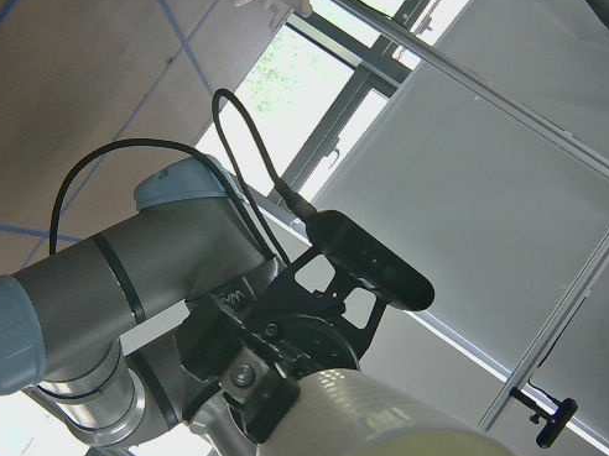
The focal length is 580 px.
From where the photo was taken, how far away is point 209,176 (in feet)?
1.592

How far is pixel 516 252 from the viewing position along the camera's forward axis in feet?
8.503

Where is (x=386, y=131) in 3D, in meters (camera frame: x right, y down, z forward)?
(0.376, -0.442, 2.662)

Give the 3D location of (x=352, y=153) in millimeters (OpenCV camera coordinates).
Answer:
(218, -342, 2665)

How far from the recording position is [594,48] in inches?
110.06

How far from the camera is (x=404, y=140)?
2.656 m

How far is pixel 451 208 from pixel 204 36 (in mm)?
1813

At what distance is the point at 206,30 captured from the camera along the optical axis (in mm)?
1018

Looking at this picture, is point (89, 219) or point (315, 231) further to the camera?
point (89, 219)

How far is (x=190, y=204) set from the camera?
18.59 inches

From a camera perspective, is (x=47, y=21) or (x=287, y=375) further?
(x=47, y=21)

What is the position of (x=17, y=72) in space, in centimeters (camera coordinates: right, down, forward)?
(-32.3, -17.6, 63.7)

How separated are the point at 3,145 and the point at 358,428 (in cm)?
67.9

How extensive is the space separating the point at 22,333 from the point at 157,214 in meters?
0.137

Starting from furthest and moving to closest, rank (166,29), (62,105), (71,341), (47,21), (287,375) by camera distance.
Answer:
(166,29) > (62,105) > (47,21) > (71,341) > (287,375)

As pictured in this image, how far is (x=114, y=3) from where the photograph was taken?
721mm

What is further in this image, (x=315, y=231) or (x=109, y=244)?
(x=109, y=244)

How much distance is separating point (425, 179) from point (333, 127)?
51.6 centimetres

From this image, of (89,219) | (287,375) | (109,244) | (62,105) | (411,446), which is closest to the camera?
(411,446)

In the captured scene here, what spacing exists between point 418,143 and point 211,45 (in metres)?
1.721

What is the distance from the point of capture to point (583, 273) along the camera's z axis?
1327mm

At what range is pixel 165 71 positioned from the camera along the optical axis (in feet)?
3.184

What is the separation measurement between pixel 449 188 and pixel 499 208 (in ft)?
0.765
